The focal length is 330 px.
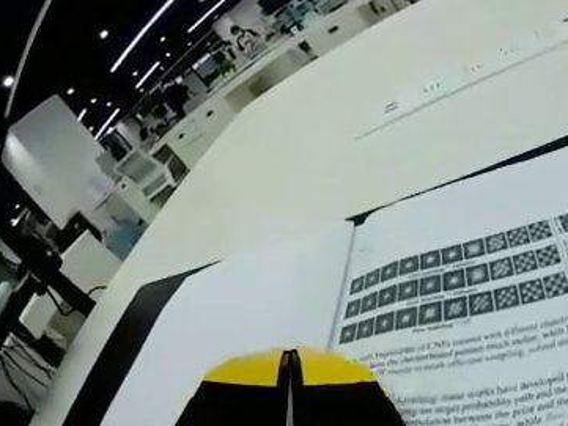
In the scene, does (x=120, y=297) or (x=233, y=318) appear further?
(x=120, y=297)

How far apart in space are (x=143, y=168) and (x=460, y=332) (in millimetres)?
3230

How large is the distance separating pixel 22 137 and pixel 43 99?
0.975 m

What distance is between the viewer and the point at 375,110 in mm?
307

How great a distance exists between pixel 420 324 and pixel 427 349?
0.037ft

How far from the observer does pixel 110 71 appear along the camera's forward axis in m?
4.831

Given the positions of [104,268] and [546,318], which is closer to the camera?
[546,318]

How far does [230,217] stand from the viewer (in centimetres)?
34.0

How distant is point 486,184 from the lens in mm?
133

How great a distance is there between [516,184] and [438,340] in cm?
7.7

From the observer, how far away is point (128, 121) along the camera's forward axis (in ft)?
16.554

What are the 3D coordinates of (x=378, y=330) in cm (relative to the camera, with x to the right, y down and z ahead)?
(3.6, 4.6, 11.9)

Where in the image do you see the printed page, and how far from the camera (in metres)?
[553, 343], 0.068 metres

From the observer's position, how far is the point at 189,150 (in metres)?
2.621

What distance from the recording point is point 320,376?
89mm

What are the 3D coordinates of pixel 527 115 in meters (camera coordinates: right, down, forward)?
(0.147, -0.058, 0.154)

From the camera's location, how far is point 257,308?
0.184 m

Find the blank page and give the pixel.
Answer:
[239,296]

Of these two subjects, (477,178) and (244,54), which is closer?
(477,178)
